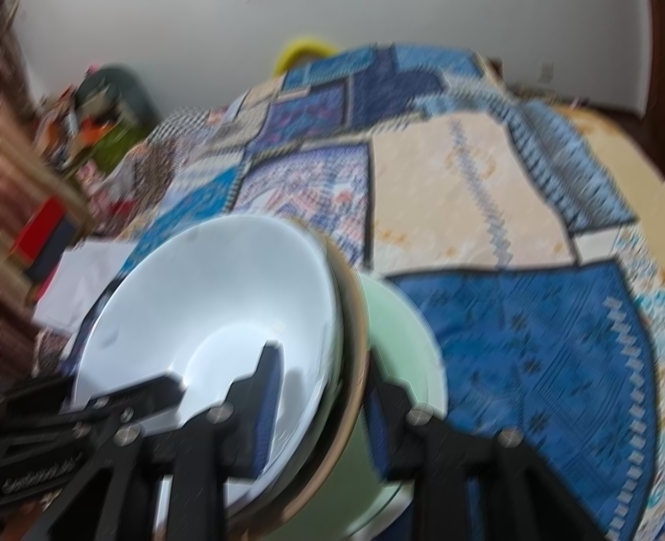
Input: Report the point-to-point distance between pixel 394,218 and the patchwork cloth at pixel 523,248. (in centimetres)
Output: Taking depth into account, pixel 394,218 and the patchwork cloth at pixel 523,248 are 10.9 cm apart.
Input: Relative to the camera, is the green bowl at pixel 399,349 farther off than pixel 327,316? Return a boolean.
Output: True
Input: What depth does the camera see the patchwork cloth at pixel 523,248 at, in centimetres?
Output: The distance from the camera to the patchwork cloth at pixel 523,248 is 20.3 cm.
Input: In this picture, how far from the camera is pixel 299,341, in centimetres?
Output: In camera coordinates, pixel 299,341 has a depth of 13.9 cm.
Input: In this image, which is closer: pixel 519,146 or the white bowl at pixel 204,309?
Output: Between pixel 519,146 and the white bowl at pixel 204,309, the lens is nearest to the white bowl at pixel 204,309.
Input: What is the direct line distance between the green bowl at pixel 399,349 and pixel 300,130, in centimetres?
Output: A straight line from the green bowl at pixel 399,349 to pixel 300,130 would be 52.9 cm long.
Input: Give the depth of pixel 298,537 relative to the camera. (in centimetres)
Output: In camera coordinates, pixel 298,537 has a depth of 11.1 cm.
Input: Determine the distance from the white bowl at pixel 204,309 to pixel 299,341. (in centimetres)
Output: Going straight from the white bowl at pixel 204,309 to pixel 299,341 covers 6.4 cm.
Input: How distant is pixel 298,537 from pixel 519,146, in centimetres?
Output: The 3D distance between pixel 519,146 and pixel 298,537 comes to 39.1 cm.
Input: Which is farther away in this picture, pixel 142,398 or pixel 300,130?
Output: Of pixel 142,398 and pixel 300,130, the one farther from the camera is pixel 300,130.
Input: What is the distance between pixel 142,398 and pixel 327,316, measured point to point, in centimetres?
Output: Pixel 142,398 and pixel 327,316 sit about 10.3 cm from each other.
